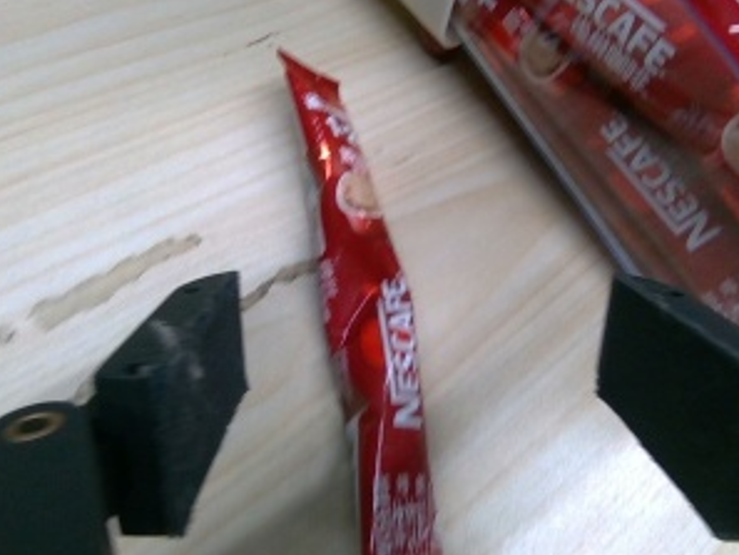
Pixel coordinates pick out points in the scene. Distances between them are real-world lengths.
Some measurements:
The distance of point 182,270 from point 478,115 is about 11 cm.
Between point 478,115 and point 563,436, the greater distance from the camera belongs to point 478,115.
Point 553,419 sits 14 cm from the camera.
The camera is separated from point 692,424 by 8 cm.
Taking depth into account, point 692,424 and point 563,436 are 7 cm apart.
Point 105,175 has a depth from the camera of 15 cm.
Looking through the camera, point 182,270 is about 15 cm away.
